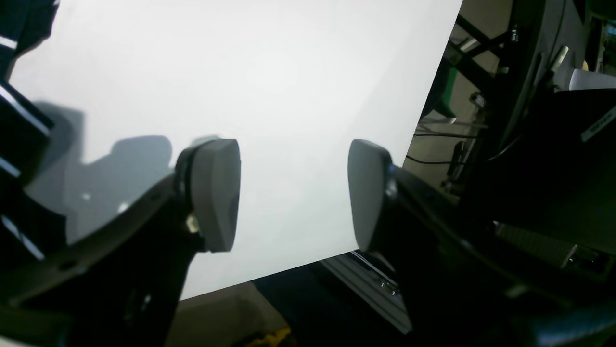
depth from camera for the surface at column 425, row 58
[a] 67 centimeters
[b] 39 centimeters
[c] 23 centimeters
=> b
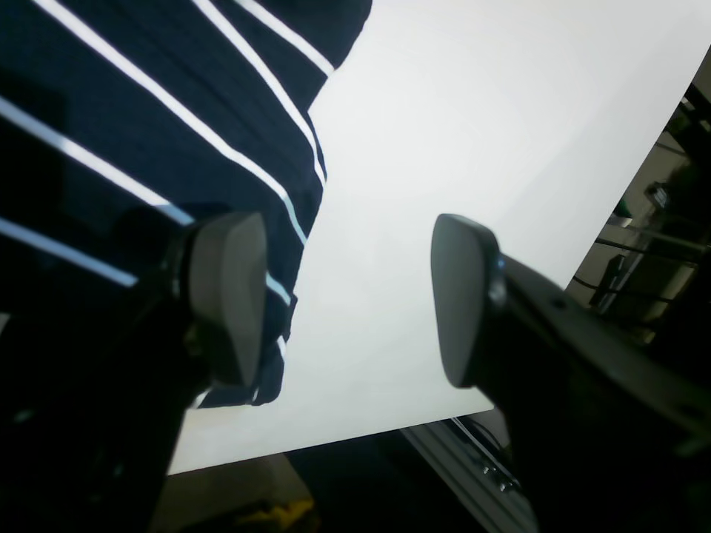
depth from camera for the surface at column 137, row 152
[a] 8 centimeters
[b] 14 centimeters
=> b
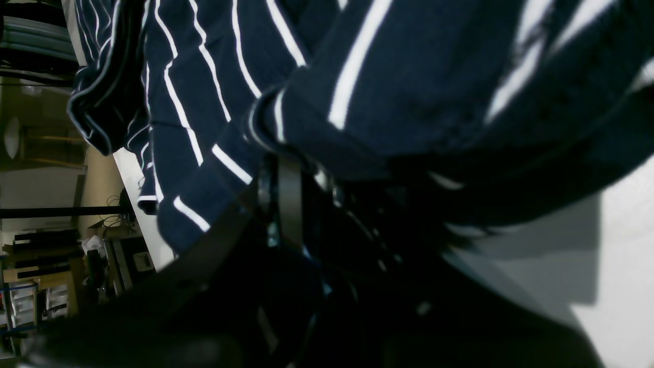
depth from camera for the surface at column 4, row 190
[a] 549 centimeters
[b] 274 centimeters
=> b
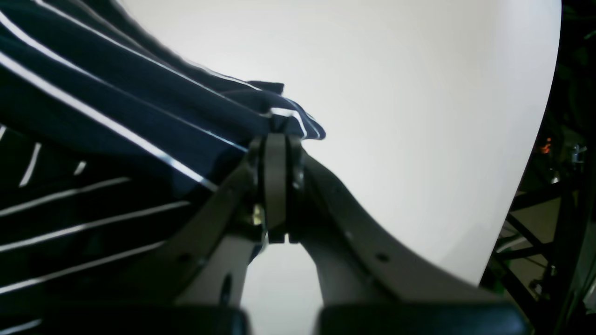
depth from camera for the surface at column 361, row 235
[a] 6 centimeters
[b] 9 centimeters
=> a
